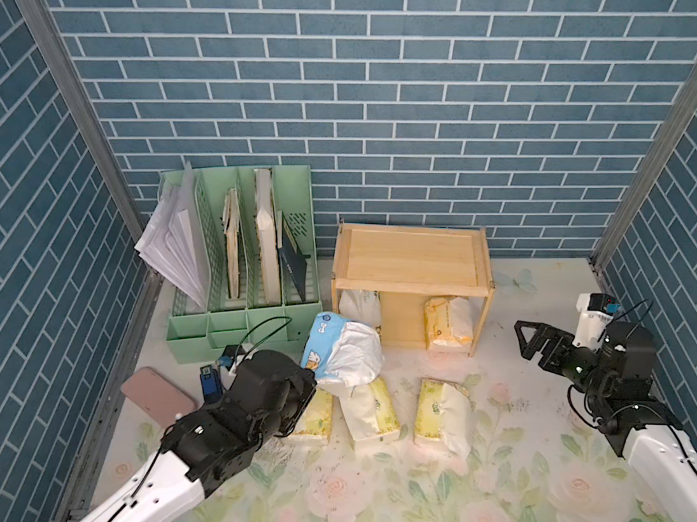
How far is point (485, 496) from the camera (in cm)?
85.6
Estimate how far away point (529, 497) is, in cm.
85.8
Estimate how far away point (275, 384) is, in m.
0.558
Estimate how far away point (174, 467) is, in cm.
49.9
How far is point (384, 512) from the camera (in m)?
0.839
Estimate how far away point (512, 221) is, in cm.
118.8
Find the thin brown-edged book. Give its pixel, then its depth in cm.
(232, 208), 103.1 cm
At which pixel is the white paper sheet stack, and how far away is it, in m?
(176, 240), 0.903 m
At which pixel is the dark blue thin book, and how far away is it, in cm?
(295, 264), 104.4 cm
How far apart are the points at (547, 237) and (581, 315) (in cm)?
53.8
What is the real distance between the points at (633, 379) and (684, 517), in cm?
21.0
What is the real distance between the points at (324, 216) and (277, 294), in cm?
23.4
